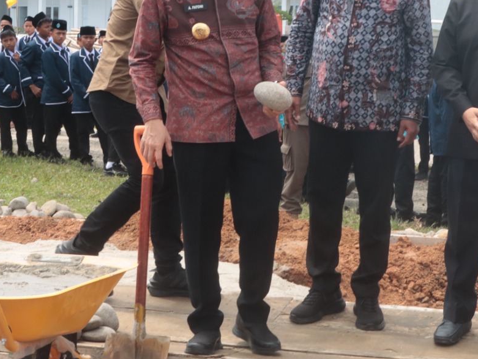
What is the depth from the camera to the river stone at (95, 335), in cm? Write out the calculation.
Opposite edges: (82, 340), (114, 330)
Physical size across the line of sight ≈ 15.9 cm
Apparent size = sqrt((114 - 82)^2 + (340 - 330)^2) = 34 px
Focal length ≈ 910 px
Depth = focal length * physical size / apparent size = 910 * 15.9 / 34 = 425.6 cm
